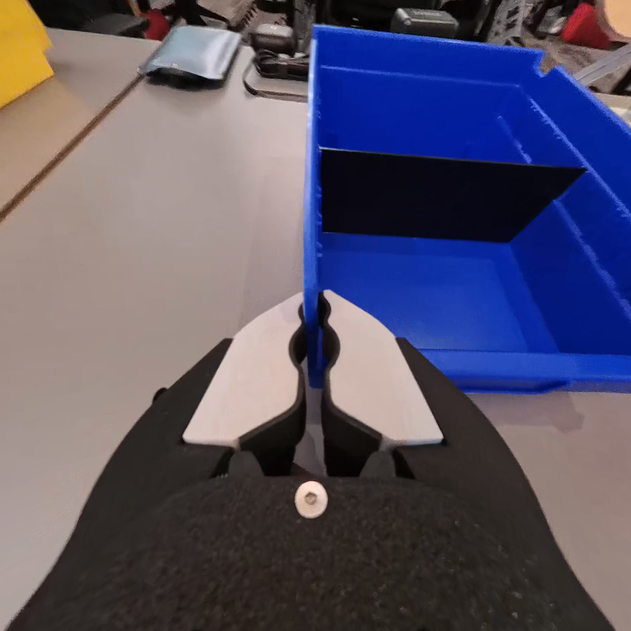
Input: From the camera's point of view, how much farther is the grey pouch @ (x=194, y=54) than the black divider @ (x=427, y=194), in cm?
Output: About 17.9 centimeters.
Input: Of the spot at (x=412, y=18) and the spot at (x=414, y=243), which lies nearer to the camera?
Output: The spot at (x=414, y=243).
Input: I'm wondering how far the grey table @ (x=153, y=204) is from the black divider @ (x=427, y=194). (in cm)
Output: About 24.7 centimeters.
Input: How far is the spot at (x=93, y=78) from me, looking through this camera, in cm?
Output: About 38.4 centimeters.
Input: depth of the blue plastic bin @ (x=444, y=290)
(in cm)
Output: About 22.4 centimeters.
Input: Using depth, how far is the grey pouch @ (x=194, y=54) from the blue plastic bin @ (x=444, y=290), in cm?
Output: About 48.8 centimeters.
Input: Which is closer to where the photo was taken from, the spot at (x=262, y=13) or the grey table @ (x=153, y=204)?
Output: The grey table @ (x=153, y=204).
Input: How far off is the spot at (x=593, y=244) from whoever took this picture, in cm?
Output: About 18.4 centimeters.
